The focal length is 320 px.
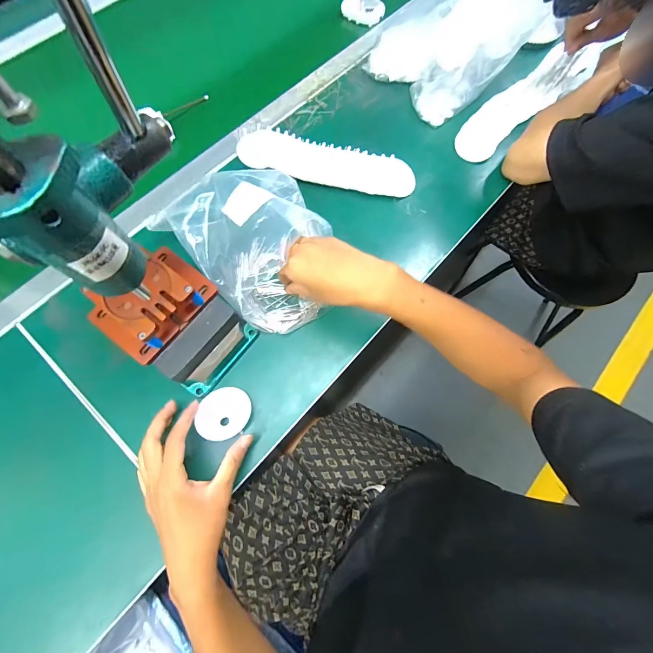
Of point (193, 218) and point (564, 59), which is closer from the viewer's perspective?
point (193, 218)

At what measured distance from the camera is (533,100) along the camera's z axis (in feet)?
1.721

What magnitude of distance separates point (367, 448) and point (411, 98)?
1.937 ft

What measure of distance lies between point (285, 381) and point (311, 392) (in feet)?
0.117

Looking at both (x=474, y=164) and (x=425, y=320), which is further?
(x=474, y=164)

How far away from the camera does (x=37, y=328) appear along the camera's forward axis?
0.401 m

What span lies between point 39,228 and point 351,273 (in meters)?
0.237

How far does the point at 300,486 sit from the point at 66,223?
1.478 ft

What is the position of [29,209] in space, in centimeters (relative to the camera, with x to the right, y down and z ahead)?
(-14.2, -5.6, 15.1)

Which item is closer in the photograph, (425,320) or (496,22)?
(425,320)

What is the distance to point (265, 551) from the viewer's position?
43.2 centimetres

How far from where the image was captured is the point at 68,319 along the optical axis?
41.2 centimetres

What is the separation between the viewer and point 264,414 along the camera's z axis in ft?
1.261

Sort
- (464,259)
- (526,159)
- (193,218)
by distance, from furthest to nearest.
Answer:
(464,259) → (526,159) → (193,218)

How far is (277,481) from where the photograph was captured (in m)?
0.470

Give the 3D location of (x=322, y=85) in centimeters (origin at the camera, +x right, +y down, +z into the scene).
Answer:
(-0.6, -40.9, 53.7)

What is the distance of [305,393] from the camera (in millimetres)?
393

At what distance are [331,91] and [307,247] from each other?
370 mm

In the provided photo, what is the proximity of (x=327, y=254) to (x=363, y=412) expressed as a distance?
0.424 meters

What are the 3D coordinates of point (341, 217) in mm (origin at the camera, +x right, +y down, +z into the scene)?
(24, -171, 495)

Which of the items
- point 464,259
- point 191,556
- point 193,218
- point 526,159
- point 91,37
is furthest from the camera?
point 464,259

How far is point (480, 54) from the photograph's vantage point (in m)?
0.471

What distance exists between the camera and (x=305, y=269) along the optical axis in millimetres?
342
